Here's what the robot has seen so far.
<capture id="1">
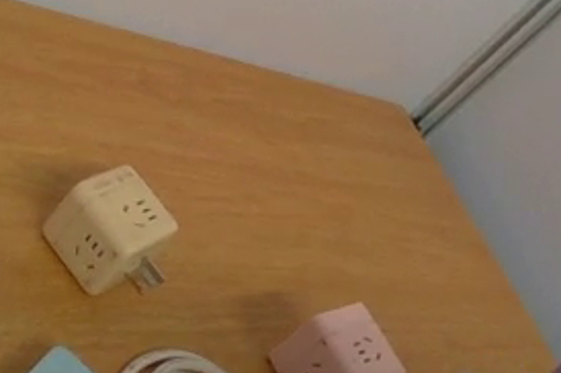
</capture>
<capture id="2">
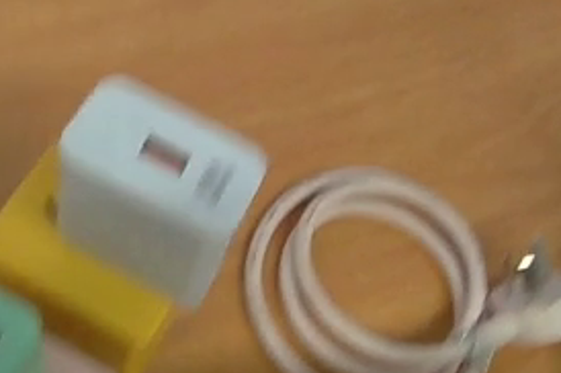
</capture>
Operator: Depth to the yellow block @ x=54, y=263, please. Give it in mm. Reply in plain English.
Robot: The picture puts the yellow block @ x=54, y=263 at a depth of 235 mm.
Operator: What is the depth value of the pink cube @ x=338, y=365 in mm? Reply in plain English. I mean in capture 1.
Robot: The camera is separated from the pink cube @ x=338, y=365 by 530 mm.
